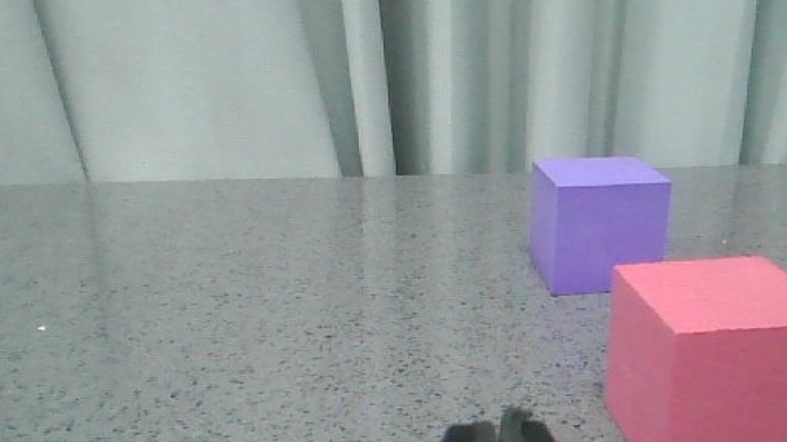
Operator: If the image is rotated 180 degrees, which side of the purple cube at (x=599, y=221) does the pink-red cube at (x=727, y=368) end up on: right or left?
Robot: left
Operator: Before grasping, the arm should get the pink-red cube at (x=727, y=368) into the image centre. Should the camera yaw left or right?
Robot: right
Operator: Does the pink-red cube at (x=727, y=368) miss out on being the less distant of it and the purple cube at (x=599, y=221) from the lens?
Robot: no
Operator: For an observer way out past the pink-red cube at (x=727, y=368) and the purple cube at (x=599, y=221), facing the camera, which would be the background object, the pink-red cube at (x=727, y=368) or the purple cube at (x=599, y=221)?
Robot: the pink-red cube
